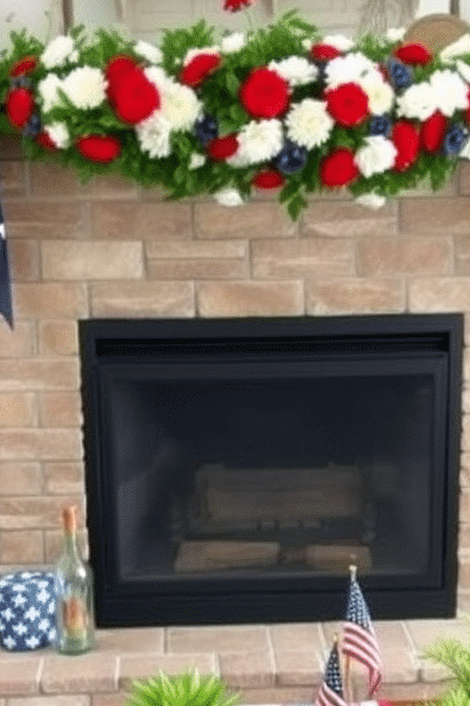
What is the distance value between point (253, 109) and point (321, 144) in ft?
0.54

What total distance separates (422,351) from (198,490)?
0.66 meters

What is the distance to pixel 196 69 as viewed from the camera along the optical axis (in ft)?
10.5

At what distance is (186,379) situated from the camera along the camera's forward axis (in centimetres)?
366

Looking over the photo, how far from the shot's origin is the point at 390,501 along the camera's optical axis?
3764 millimetres

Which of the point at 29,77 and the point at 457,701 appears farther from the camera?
the point at 29,77

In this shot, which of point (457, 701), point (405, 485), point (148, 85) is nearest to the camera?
point (457, 701)

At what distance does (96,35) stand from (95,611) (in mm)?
1376

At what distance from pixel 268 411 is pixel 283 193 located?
62 cm

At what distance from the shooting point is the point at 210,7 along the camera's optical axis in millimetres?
3678

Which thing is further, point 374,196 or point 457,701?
point 374,196

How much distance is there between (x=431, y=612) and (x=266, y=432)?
615mm

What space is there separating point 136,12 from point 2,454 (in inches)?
43.7

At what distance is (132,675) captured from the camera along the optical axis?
11.1 ft

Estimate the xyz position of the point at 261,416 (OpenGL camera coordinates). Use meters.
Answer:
(0.07, -0.16, -3.73)

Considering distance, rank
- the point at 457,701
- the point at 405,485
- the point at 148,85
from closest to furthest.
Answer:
the point at 457,701, the point at 148,85, the point at 405,485

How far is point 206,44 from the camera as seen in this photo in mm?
3264

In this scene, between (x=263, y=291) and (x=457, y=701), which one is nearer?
(x=457, y=701)

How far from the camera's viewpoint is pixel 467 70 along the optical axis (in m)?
3.27

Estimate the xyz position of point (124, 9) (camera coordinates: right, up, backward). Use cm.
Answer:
(-26, 82, -368)

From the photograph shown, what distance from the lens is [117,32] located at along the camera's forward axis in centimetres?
348

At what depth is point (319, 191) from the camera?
3.46 metres

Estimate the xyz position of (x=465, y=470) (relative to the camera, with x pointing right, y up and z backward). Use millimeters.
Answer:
(573, -290, -3682)
